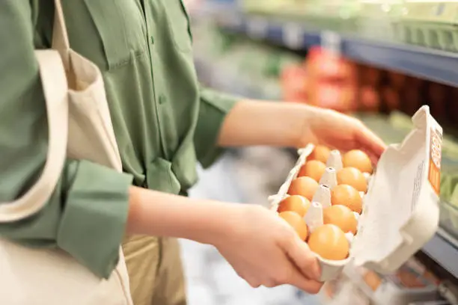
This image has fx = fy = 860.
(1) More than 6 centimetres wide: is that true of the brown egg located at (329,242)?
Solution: No
